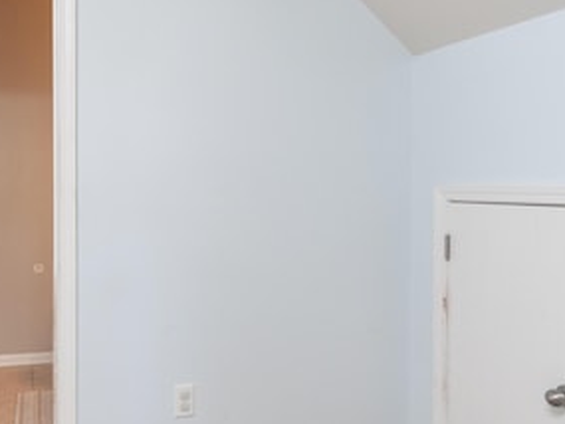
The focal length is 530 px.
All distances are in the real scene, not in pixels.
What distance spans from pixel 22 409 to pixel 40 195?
1.36m

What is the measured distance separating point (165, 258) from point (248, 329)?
0.43 m

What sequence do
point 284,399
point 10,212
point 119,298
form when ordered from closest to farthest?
1. point 119,298
2. point 284,399
3. point 10,212

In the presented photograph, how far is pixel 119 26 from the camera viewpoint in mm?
1761

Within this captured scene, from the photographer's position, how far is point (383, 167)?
7.56 ft

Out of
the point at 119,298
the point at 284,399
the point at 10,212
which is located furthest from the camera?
the point at 10,212

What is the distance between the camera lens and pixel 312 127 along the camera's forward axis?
84.5 inches

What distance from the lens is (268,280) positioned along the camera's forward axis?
2086 millimetres

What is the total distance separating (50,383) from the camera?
9.64 ft

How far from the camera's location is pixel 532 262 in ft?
6.23

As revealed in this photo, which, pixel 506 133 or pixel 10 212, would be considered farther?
pixel 10 212

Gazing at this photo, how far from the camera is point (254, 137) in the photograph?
2.03 metres

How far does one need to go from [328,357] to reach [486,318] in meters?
0.57

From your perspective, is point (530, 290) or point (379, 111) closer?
point (530, 290)

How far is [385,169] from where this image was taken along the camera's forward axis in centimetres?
231

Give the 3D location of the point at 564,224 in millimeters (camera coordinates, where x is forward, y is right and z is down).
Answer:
(1799, 766, 32)

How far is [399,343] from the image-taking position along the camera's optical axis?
7.78 ft

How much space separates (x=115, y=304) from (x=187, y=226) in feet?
1.23

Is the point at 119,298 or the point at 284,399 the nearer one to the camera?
the point at 119,298

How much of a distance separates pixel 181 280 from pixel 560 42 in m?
1.36

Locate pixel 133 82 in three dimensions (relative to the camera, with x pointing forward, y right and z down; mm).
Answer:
(1797, -524, -457)

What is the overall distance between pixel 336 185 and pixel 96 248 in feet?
3.18

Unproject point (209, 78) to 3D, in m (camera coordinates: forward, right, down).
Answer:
(1.93, -0.28, -0.49)
